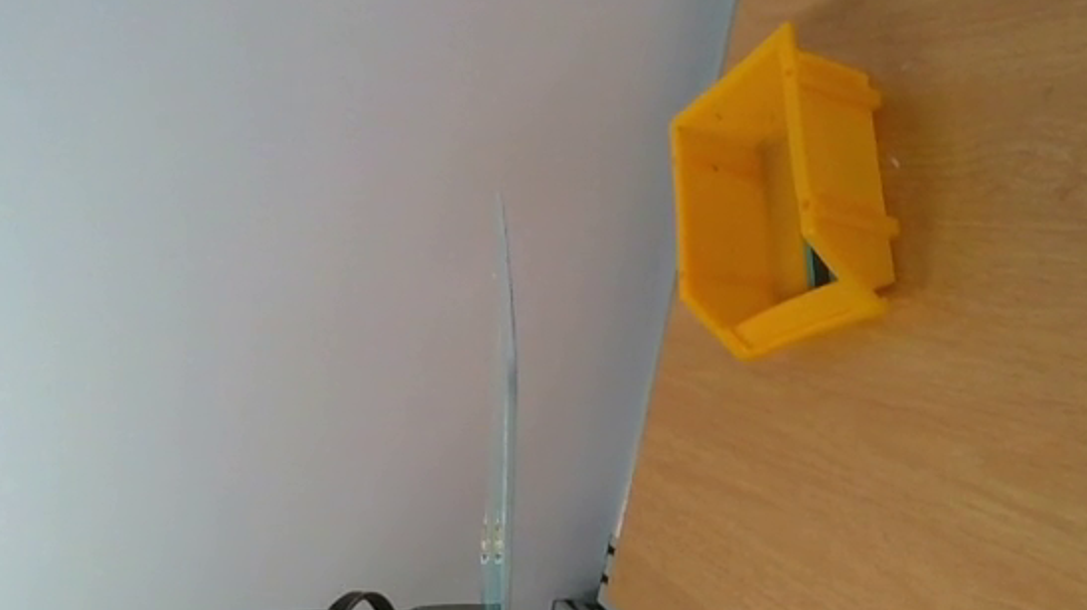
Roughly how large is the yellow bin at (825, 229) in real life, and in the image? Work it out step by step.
Actual size ~ 18.9 cm
Edge pixels: (775, 33), (793, 340)
Apparent size = sqrt((793 - 775)**2 + (340 - 33)**2) = 308 px
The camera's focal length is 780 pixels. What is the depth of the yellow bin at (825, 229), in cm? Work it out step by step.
Distance from the camera = focal length * actual size / apparent size = 780 * 18.9 / 308 = 47.9 cm
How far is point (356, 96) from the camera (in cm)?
61.3
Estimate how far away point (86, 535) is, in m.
0.61
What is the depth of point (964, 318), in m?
0.43
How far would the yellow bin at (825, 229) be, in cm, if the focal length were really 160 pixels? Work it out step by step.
Distance from the camera = focal length * actual size / apparent size = 160 * 18.9 / 308 = 9.8 cm
